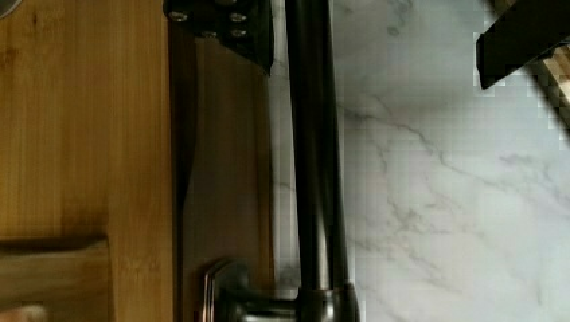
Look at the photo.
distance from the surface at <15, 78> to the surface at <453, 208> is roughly twenty-four centimetres
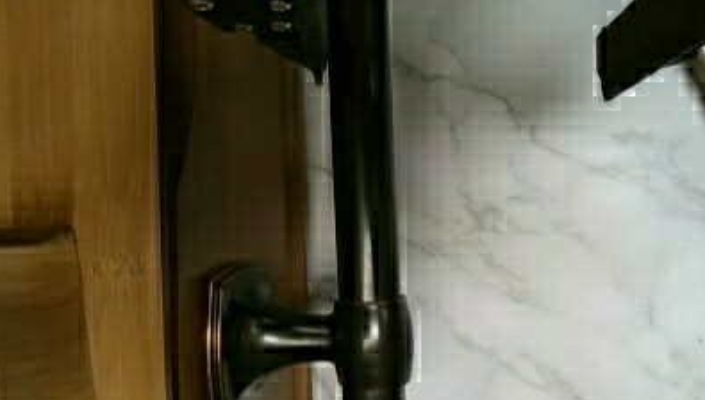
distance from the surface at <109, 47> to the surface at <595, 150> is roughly twenty centimetres
